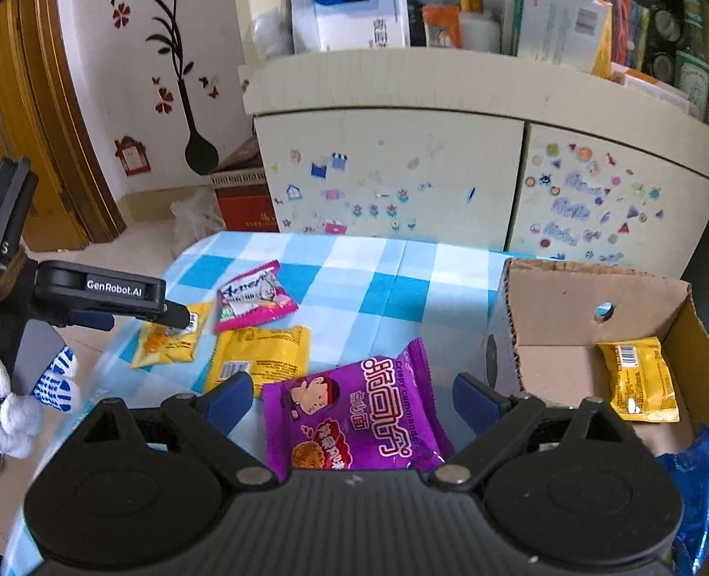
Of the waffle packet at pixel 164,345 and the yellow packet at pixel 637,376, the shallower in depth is the yellow packet.
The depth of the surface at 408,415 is 18 cm.
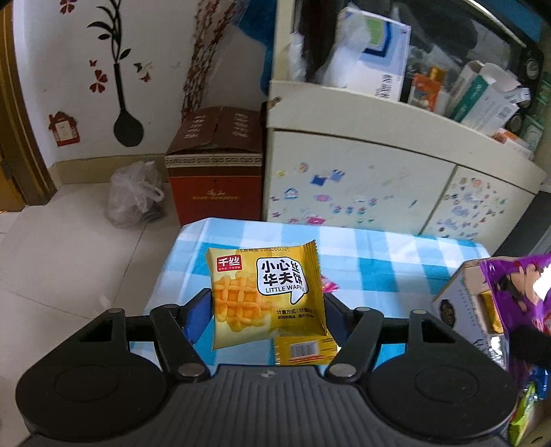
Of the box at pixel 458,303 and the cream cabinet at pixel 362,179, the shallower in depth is the box.
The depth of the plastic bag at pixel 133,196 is 63 cm.
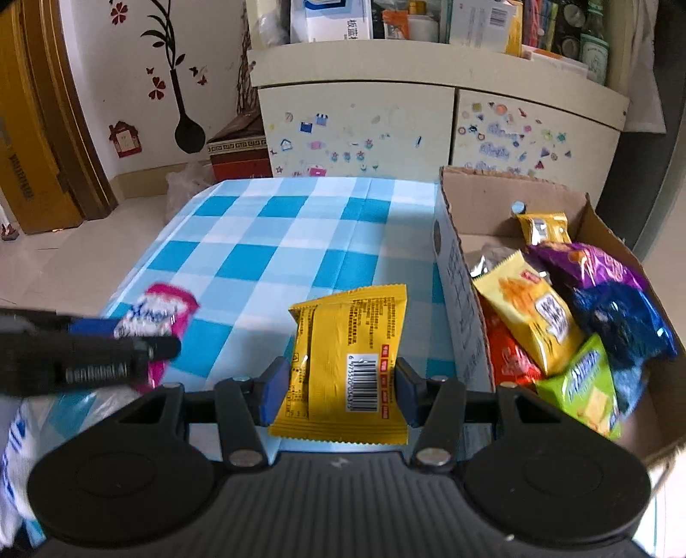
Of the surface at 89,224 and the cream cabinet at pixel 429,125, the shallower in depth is the cream cabinet at pixel 429,125.
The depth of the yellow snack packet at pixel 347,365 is 13 cm.
